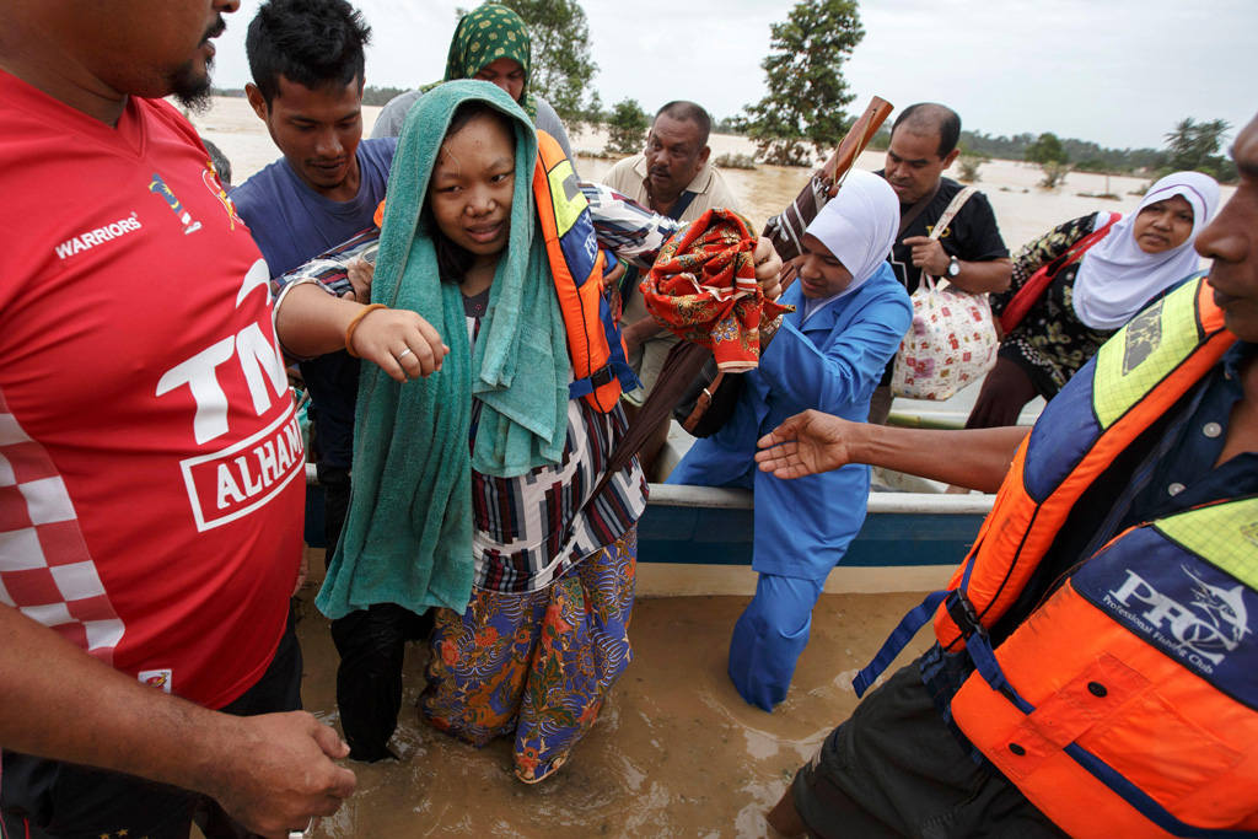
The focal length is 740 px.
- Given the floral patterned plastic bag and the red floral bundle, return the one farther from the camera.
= floral patterned plastic bag
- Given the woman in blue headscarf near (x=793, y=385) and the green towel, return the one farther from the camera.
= woman in blue headscarf
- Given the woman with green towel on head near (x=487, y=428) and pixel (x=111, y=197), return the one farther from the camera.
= woman with green towel on head near (x=487, y=428)
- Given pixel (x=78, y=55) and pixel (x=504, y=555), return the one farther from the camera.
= pixel (x=504, y=555)
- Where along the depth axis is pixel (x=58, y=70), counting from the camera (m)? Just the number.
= 0.86
